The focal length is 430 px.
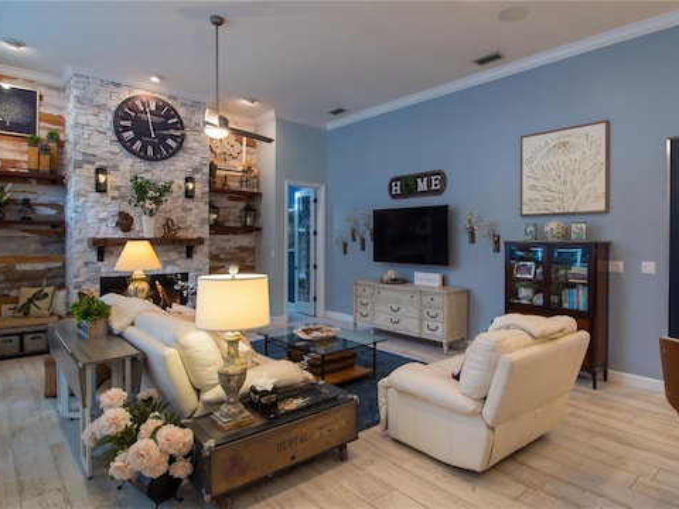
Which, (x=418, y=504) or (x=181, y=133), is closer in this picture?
(x=418, y=504)

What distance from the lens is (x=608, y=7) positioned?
11.5 feet

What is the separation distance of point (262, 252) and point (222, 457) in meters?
5.18

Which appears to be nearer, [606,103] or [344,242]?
[606,103]

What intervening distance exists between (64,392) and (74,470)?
3.10ft

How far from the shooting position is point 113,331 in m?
3.19

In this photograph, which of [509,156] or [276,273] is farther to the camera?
[276,273]

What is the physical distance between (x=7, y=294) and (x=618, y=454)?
21.2 ft

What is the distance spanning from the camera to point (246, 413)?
2.35 metres

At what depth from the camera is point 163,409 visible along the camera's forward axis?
7.87 ft

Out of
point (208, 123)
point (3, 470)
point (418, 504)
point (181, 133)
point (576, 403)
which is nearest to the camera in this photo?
point (418, 504)

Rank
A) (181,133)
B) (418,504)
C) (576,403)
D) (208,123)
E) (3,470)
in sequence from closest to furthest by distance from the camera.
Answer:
(418,504)
(3,470)
(576,403)
(208,123)
(181,133)

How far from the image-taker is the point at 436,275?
5562 mm

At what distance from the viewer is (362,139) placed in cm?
672

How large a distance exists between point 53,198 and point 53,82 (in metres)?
1.44

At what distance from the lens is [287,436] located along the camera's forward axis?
237 cm

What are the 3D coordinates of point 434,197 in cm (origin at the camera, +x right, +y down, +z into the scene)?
(129, -77, 569)

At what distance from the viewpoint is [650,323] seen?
12.4 feet

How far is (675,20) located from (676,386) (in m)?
3.55

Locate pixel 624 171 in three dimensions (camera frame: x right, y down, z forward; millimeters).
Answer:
(2712, -787, 3940)

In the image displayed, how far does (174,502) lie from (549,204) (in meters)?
4.18

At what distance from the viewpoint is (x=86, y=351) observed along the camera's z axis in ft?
9.04

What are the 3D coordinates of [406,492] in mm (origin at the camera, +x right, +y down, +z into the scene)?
(374, 1310, 2353)
